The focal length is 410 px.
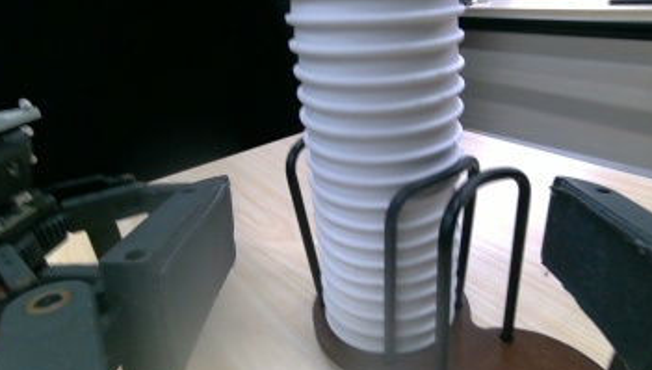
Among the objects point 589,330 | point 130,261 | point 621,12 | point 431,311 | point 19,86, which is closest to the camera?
point 130,261

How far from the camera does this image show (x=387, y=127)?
182mm

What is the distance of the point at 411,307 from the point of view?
227 mm

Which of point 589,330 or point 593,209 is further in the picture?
point 589,330

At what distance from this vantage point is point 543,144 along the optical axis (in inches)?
59.09

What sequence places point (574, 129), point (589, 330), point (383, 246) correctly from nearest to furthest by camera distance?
point (383, 246) → point (589, 330) → point (574, 129)

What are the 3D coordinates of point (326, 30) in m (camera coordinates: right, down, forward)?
(0.000, -0.067, 0.173)

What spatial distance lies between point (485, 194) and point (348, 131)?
29.0cm

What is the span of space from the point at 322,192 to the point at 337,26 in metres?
0.085

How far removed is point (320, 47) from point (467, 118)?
5.511 feet

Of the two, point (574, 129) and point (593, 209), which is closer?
point (593, 209)

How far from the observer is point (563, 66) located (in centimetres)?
136.0

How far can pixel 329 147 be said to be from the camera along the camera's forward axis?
7.82 inches

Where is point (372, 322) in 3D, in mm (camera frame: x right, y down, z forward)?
(27, 79, 235)

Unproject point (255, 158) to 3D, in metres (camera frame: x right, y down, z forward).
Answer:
(-0.097, -0.037, 0.569)

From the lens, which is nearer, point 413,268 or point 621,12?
point 413,268

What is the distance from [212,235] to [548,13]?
154.2cm

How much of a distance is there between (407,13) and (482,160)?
379 millimetres

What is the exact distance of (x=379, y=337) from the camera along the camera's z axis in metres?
0.238

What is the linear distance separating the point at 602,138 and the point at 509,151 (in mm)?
1096

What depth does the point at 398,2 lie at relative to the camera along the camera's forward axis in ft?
0.518

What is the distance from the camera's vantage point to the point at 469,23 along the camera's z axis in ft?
3.917

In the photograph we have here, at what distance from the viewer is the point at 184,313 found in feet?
0.245
